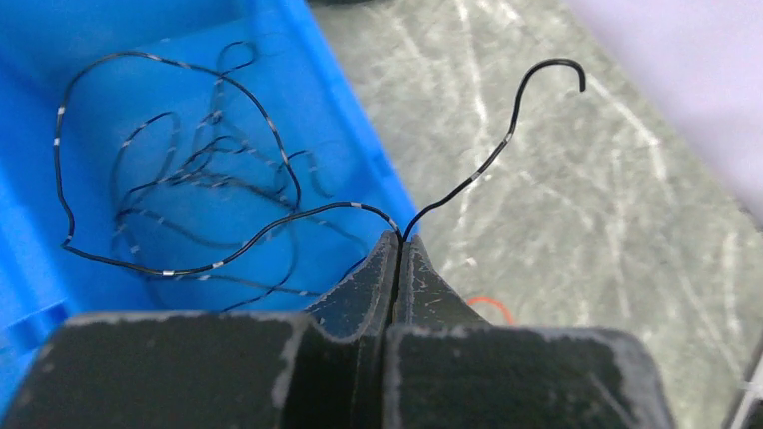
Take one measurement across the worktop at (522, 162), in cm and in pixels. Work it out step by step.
True span ≈ 47.9 cm
Edges: (383, 1), (729, 401)
Apparent span = √((729 - 383)² + (401 - 1)²) = 529 px
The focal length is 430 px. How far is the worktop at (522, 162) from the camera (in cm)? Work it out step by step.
Distance = focal length · true span / apparent span = 430 · 47.9 / 529 = 38.9 cm
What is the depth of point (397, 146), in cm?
34.0
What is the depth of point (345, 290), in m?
0.093
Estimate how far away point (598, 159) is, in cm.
40.4
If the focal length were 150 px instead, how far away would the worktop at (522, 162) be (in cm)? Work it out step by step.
Distance = focal length · true span / apparent span = 150 · 47.9 / 529 = 13.6 cm
